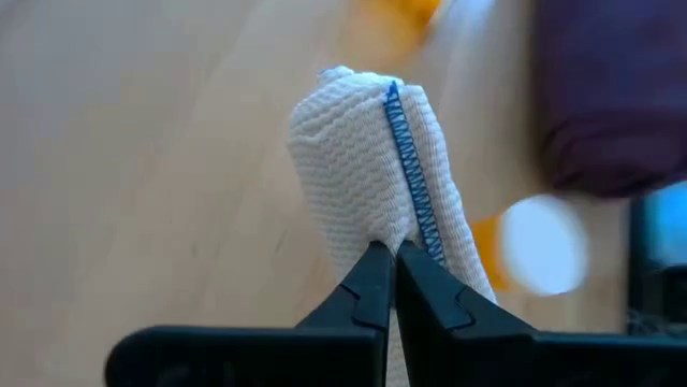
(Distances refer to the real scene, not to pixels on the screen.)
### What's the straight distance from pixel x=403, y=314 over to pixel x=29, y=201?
179 mm

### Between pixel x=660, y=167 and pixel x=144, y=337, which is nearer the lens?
Pixel x=144, y=337

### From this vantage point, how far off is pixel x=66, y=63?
180 mm

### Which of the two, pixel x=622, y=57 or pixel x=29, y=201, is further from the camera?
Pixel x=622, y=57

